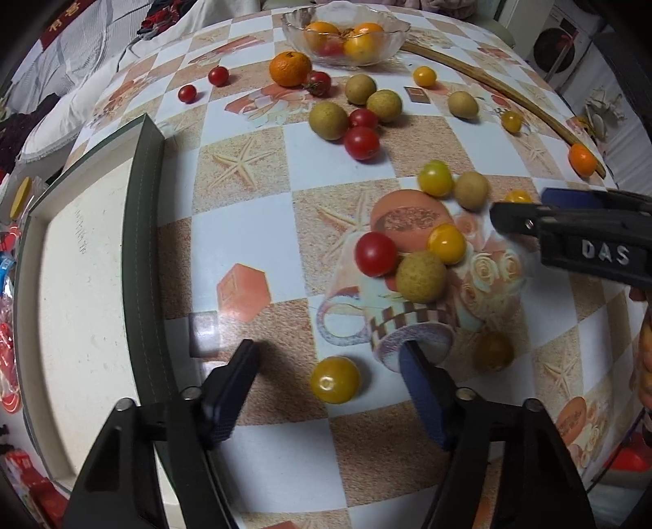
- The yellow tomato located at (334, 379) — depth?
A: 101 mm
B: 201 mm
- A
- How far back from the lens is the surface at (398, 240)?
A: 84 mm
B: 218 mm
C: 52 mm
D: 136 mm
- D
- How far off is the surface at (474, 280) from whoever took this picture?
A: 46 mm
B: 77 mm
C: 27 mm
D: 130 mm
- D
